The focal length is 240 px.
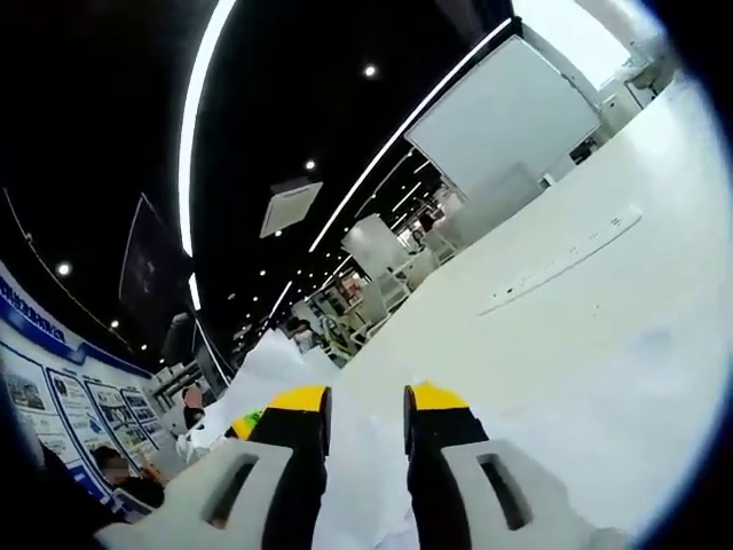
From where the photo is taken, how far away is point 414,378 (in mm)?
319

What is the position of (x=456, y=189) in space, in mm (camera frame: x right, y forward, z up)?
(429, 1050, 426)

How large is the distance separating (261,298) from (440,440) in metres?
5.794

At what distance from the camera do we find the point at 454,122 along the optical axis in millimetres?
917

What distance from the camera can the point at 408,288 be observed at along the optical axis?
3.403 metres

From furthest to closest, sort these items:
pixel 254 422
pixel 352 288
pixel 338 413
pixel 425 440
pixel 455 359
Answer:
pixel 352 288
pixel 338 413
pixel 455 359
pixel 254 422
pixel 425 440

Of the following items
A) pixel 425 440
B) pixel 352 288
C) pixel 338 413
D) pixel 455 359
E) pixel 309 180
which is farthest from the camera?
pixel 352 288

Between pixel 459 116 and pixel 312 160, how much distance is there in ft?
9.309

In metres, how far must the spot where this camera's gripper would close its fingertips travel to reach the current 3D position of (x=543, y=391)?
0.125

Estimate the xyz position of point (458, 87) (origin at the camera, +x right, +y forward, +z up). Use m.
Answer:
(0.439, 0.825, 0.914)

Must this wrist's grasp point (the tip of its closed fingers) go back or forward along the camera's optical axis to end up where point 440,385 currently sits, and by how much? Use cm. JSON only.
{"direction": "forward", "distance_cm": 12.7}

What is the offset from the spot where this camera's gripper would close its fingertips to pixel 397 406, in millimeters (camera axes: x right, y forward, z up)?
(29, 152, -110)

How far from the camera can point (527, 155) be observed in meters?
0.815

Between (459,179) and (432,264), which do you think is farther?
(432,264)

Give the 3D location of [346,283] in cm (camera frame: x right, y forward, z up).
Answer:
(-42.3, 496.1, -10.8)

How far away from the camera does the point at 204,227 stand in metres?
2.740

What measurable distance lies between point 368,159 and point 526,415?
180.48 inches

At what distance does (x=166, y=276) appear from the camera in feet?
1.959

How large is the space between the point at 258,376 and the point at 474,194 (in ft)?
3.668

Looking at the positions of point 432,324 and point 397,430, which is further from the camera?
point 432,324

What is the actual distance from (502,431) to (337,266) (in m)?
5.253

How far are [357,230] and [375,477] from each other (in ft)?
17.499

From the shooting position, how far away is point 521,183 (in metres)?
0.739

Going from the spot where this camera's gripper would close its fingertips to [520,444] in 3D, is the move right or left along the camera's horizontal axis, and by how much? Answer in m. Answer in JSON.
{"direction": "right", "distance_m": 0.090}

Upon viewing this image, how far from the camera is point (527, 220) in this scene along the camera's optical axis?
1.791ft

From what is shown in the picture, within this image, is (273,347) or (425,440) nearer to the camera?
(425,440)

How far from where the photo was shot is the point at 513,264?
39.2 centimetres
